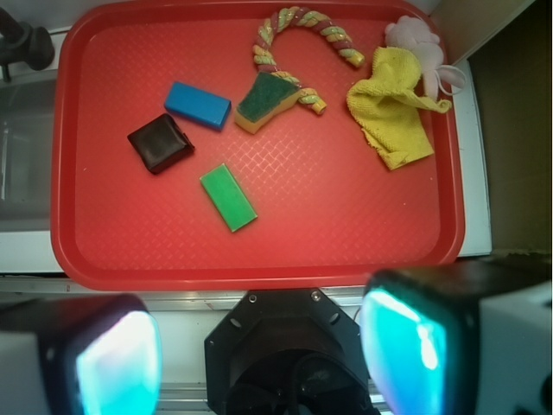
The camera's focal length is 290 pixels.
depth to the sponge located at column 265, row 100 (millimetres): 262
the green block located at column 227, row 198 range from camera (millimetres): 268
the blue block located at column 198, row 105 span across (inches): 1.2
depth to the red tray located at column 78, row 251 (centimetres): 27.6
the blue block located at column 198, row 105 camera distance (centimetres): 27.6
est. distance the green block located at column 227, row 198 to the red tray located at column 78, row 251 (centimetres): 16.0
